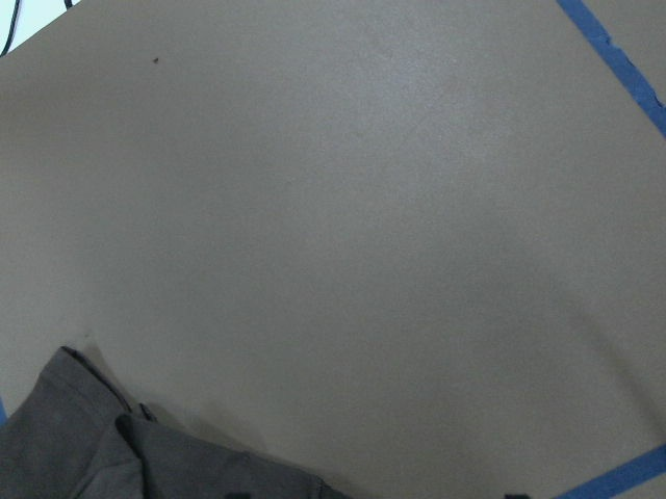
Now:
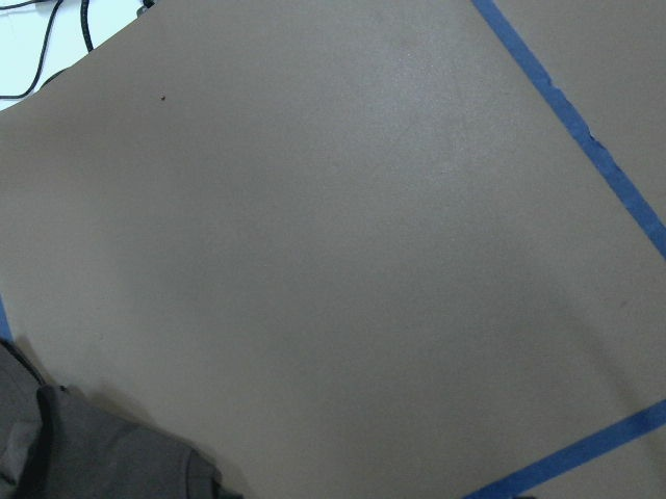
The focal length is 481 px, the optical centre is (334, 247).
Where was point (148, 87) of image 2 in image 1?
[138, 46]
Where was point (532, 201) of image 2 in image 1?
[590, 176]
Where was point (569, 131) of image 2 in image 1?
[632, 96]
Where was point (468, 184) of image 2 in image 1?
[516, 157]
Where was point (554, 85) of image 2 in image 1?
[613, 44]
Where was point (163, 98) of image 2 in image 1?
[156, 60]
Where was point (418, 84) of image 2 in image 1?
[455, 43]
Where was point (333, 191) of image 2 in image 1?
[357, 165]
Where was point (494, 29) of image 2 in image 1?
out of view
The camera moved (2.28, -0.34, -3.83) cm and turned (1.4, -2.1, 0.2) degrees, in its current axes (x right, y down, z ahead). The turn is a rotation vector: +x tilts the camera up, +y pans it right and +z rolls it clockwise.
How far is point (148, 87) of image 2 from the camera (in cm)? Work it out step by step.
Same point in image 1: (138, 46)
Lens distortion: small
Corrected for the turn = (138, 46) rotated by (-1.4, 2.1, -0.2) degrees = (159, 63)
Shift in y = 63 - 87 = -24 px
Pixels from centre = 63 - 247 = -184 px
Depth = (focal length · move down - pixels from centre · move ahead) / shift = (481 · (-0.34) - (-184) · (-3.83)) / (-24) = (-163.54 - 704.72) / (-24) = -868.26 / (-24) = 36.2 cm
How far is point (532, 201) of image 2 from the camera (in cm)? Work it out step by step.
Same point in image 1: (590, 176)
Lens distortion: small
Corrected for the turn = (590, 176) rotated by (-1.4, 2.1, -0.2) degrees = (612, 186)
Shift in x = 612 - 532 = 80 px
Pixels from centre = 612 - 334 = 278 px
Depth = (focal length · move right - pixels from centre · move ahead) / shift = (481 · 2.28 - 278 · (-3.83)) / 80 = (1096.68 - (-1064.74)) / 80 = 2161.42 / 80 = 27.0 cm
